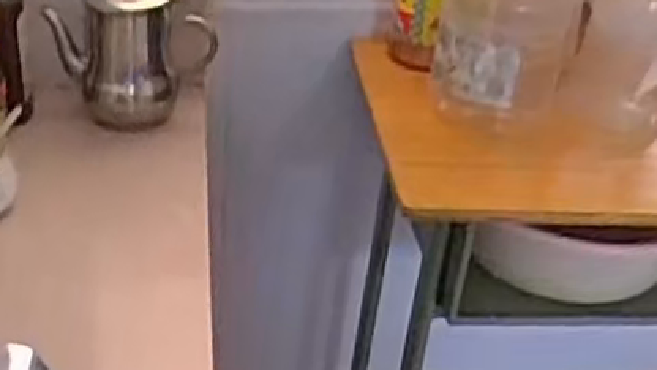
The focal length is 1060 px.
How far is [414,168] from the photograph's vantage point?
104.2 centimetres

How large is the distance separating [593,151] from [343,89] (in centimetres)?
32.9

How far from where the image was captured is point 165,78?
1.196 meters

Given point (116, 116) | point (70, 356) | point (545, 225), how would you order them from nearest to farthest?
point (545, 225) < point (116, 116) < point (70, 356)

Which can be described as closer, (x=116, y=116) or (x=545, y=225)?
(x=545, y=225)

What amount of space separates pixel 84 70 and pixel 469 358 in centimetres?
73.5

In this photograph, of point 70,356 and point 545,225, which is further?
point 70,356

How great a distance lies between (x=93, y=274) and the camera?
1.421 metres

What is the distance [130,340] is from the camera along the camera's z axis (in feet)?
4.983

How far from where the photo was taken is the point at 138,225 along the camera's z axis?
1.364 meters

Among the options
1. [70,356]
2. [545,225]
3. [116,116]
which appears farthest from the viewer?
[70,356]

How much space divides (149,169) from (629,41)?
22.23 inches

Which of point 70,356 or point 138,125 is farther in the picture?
point 70,356

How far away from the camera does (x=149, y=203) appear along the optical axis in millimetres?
1334

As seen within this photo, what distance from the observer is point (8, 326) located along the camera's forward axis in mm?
1429

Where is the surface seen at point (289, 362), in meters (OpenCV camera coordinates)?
(-0.059, 0.263, 1.577)

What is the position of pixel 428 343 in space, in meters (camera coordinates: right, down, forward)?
(0.142, 0.229, 1.557)

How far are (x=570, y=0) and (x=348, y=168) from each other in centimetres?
43.2

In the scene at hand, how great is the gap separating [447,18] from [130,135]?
40.0 cm

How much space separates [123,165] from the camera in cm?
127.2

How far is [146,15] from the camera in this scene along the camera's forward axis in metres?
1.131

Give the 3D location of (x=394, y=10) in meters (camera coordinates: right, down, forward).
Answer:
(0.076, -0.207, 1.270)
